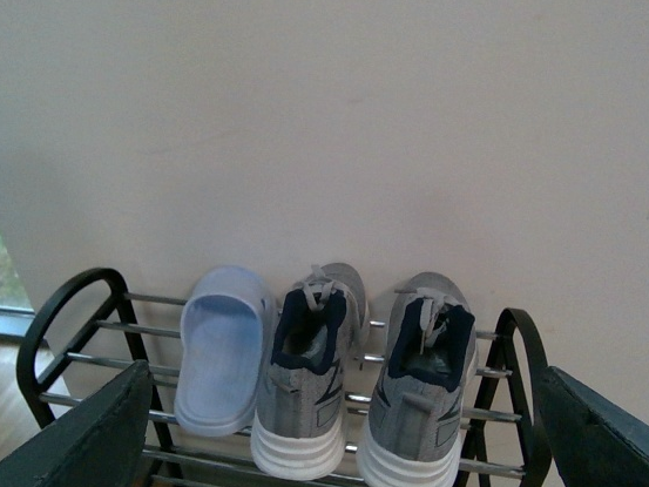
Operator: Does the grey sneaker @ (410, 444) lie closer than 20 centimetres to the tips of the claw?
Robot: no
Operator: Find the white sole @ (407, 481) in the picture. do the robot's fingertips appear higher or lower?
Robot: higher
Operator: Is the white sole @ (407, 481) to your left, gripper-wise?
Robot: no
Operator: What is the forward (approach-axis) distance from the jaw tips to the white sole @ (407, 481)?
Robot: 15.8 centimetres
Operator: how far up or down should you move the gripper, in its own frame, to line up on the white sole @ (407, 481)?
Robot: down by 25.3 centimetres
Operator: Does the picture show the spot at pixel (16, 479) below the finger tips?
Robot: yes
